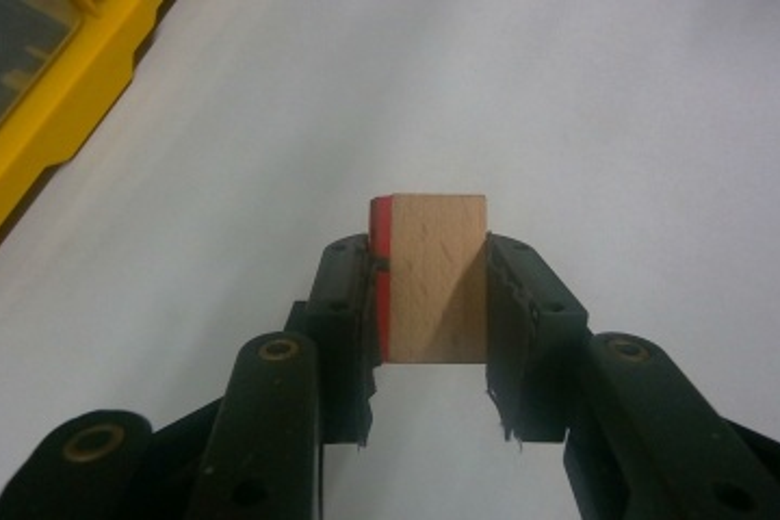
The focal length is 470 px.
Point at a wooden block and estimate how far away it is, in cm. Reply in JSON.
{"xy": [436, 334], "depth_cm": 8.7}
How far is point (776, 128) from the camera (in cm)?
19.9
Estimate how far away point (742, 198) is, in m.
0.192
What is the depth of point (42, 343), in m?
0.193
